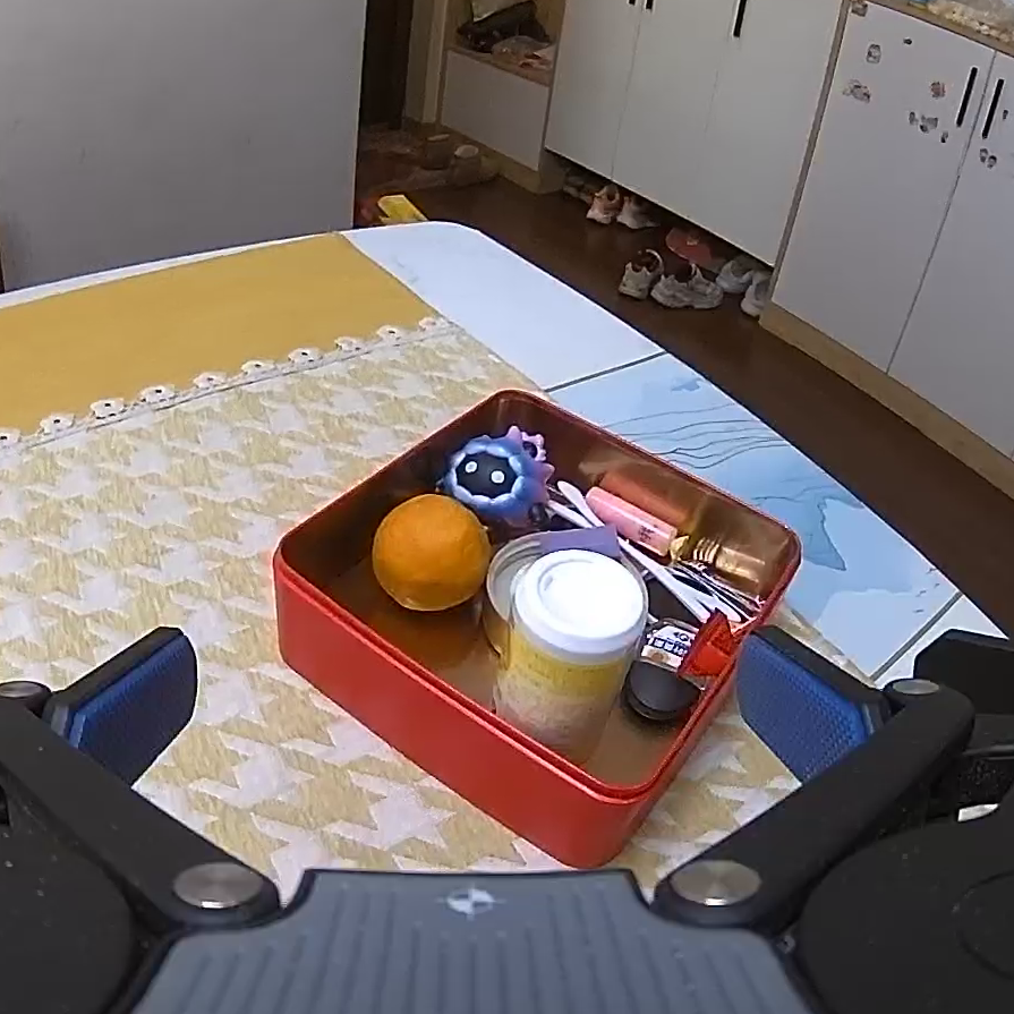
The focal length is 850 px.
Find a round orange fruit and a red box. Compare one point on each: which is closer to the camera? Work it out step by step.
Round orange fruit: pixel (429, 554), depth: about 36.9 cm
Red box: pixel (341, 636), depth: about 32.8 cm
Depths: 32.8 < 36.9
Answer: red box
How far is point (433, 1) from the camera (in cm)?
295.2
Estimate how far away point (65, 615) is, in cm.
37.5
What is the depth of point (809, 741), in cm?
10.7
